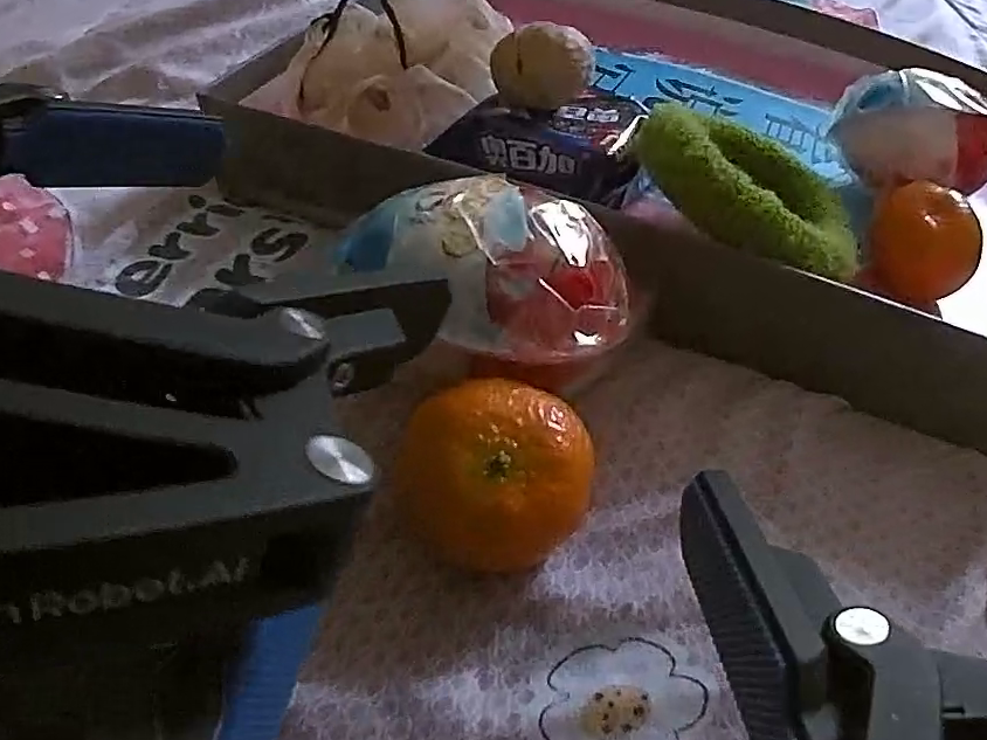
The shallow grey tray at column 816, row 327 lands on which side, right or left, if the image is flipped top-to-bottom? Right.
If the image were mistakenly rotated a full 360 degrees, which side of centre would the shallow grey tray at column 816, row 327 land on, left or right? Right.
